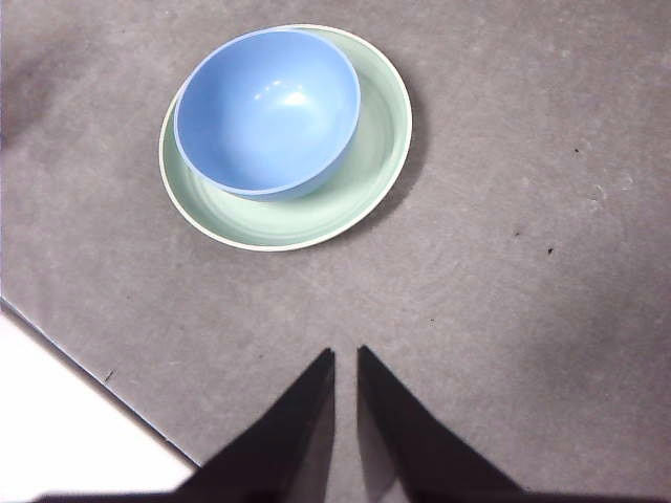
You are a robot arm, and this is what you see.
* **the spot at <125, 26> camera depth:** 46.5 cm.
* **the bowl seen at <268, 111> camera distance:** 38.9 cm.
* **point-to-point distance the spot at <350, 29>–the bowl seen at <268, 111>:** 11.4 cm.
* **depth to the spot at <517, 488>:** 6.8 cm.
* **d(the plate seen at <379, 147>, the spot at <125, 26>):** 29.5 cm.
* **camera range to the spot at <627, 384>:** 30.0 cm.
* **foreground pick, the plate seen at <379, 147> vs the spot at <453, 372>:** The spot at <453, 372>.
